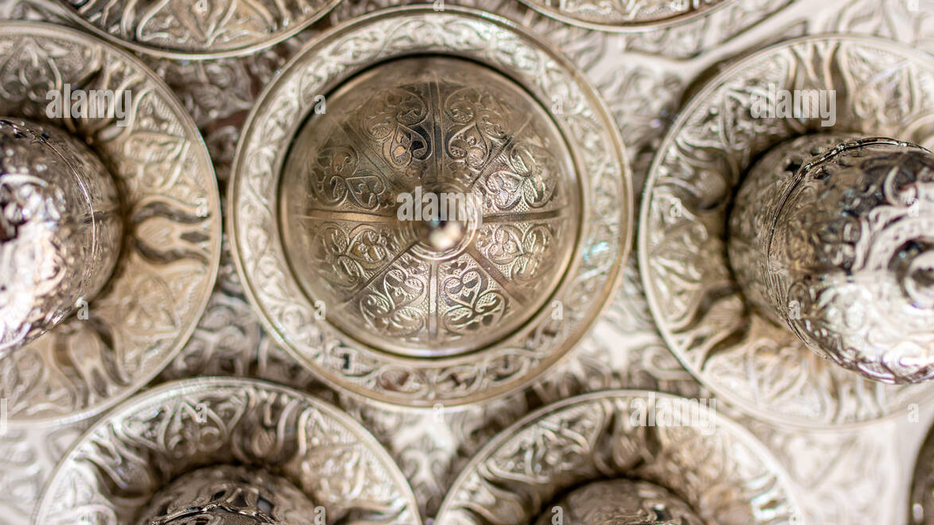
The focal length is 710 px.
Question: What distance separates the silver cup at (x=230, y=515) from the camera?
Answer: 19.4 cm

